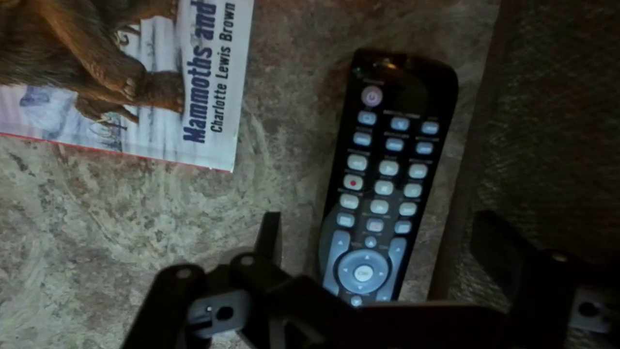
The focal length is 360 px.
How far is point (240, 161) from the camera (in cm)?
18.4
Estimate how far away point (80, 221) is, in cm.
19.3
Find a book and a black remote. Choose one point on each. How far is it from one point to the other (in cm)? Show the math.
Book: at (199, 46), depth ≈ 16.1 cm
Black remote: at (403, 85), depth ≈ 15.1 cm
Difference in the image plane ≈ 9.2 cm
Depth difference = 16.1 - 15.1 = 1.0 cm
Total distance = √(difference in the image plane² + depth difference²) = √(9.2² + 1.0²) = 9.3 cm
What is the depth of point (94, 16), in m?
0.154
